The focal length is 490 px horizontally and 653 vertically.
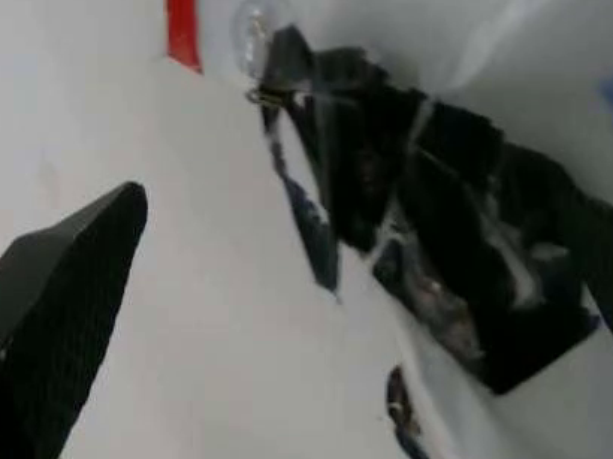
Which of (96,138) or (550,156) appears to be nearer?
(550,156)

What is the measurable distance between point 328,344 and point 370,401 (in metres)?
0.030

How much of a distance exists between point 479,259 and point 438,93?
0.150 ft

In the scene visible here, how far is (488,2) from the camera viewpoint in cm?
14.2

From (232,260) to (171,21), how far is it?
10.5cm

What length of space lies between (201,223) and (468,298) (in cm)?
18.3

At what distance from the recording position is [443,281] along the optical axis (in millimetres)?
146

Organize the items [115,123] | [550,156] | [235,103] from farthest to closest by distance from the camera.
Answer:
[115,123] > [235,103] > [550,156]

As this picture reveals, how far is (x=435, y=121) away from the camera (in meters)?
0.151

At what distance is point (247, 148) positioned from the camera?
235 millimetres

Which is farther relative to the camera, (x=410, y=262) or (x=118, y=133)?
(x=118, y=133)

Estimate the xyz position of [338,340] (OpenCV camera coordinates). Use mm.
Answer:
(16, 41, 249)

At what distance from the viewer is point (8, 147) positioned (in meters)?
0.437

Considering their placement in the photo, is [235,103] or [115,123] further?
[115,123]

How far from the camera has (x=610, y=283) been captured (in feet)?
0.332

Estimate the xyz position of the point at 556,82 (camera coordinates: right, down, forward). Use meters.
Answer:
(0.072, -0.032, 0.139)

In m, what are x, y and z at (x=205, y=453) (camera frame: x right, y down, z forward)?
(-0.087, 0.144, 0.424)

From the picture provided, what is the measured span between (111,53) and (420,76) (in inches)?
7.67

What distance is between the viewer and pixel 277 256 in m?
0.254

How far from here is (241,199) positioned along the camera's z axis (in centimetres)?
25.4

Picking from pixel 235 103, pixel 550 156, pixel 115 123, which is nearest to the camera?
pixel 550 156

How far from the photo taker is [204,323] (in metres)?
0.333

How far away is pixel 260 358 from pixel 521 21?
21.6 centimetres
